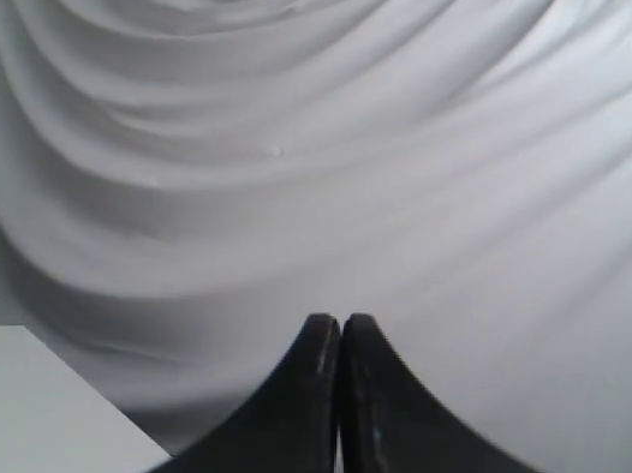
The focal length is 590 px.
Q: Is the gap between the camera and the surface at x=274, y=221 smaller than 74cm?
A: no
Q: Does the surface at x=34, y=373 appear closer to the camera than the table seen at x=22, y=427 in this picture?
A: no
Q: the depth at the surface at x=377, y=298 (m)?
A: 0.974m
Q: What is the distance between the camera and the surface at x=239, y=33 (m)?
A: 1.124m
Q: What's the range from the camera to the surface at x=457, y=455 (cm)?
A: 6.7cm
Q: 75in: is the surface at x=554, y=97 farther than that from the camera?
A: no
